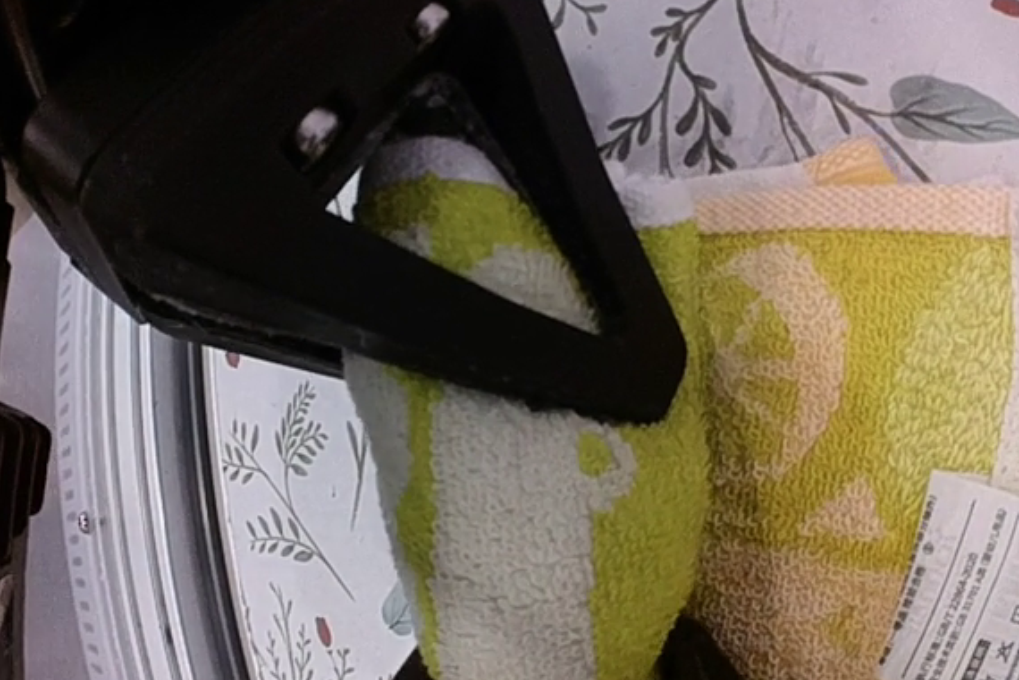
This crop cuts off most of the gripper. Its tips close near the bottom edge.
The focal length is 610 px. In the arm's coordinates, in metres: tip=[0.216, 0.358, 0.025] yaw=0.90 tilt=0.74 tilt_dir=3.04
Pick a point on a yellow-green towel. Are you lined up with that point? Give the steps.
Yellow-green towel: pixel (519, 503)
Going straight down, the gripper lands at: (565, 649)
Error right in the picture ≈ 0.007 m (measured parallel to the ground, though from here the point appears left of the landing spot)
Error up in the picture ≈ 0.028 m
Picture right, in the arm's axes = (cos(yaw), sin(yaw)) = (cos(0.90), sin(0.90)) = (0.622, 0.783)
Picture up, in the arm's axes = (-sin(yaw), cos(yaw)) = (-0.783, 0.622)
Move = error right · picture right + error up · picture up = 0.007 · (0.622, 0.783) + 0.028 · (-0.783, 0.622) = (-0.018, 0.023) m
Goal = tip + move = (0.216, 0.358) + (-0.018, 0.023) = (0.198, 0.381) m
Distance to move = √((-0.018)² + 0.023²) = 0.029 m
Lined up (within 0.02 m)? 0.029 ≥ 0.02, so no
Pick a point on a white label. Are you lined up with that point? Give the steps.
White label: pixel (993, 593)
Going straight down, the gripper lands at: (565, 649)
Error right in the picture ≈ 0.069 m
Error up in the picture ≈ 0.008 m
Picture right, in the arm's axes = (cos(yaw), sin(yaw)) = (cos(0.90), sin(0.90)) = (0.622, 0.783)
Picture up, in the arm's axes = (-sin(yaw), cos(yaw)) = (-0.783, 0.622)
Move = error right · picture right + error up · picture up = 0.069 · (0.622, 0.783) + 0.008 · (-0.783, 0.622) = (0.037, 0.059) m
Goal = tip + move = (0.216, 0.358) + (0.037, 0.059) = (0.253, 0.417) m
Distance to move = √(0.037² + 0.059²) = 0.070 m
Lined up (within 0.02 m)? 0.070 ≥ 0.02, so no
